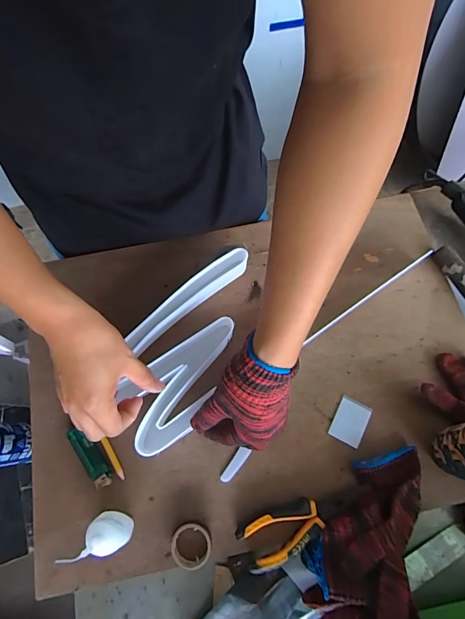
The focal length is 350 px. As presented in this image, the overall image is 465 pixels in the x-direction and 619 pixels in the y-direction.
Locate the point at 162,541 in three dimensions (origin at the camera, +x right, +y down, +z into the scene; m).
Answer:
(-0.082, 0.269, 0.403)

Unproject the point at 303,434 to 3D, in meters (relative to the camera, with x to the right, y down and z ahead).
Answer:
(0.089, 0.157, 0.445)

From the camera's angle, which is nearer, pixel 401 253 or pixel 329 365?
pixel 329 365

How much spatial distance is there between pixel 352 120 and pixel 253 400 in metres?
0.247

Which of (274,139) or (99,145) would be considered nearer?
(99,145)

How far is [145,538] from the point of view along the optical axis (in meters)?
0.404

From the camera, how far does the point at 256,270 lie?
51.5 centimetres

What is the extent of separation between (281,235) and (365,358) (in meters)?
0.251

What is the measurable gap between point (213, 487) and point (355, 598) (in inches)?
6.89

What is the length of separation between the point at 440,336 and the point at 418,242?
0.143m

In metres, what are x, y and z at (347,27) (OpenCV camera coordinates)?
(0.069, -0.170, 0.211)

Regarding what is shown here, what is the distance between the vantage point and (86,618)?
1.284ft

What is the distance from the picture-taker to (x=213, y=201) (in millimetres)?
465

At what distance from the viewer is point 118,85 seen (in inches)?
8.86

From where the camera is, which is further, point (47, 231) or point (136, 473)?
point (47, 231)

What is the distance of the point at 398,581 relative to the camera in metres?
0.365

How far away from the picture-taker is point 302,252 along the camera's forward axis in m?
0.293

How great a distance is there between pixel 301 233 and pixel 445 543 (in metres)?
0.403

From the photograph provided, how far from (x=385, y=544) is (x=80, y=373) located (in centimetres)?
36.4

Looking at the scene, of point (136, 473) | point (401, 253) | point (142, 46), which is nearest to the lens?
point (142, 46)

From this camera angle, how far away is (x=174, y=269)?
51.3 cm

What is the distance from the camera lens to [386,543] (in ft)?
1.244

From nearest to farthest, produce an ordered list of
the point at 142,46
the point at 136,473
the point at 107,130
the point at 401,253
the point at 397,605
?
1. the point at 142,46
2. the point at 107,130
3. the point at 397,605
4. the point at 136,473
5. the point at 401,253
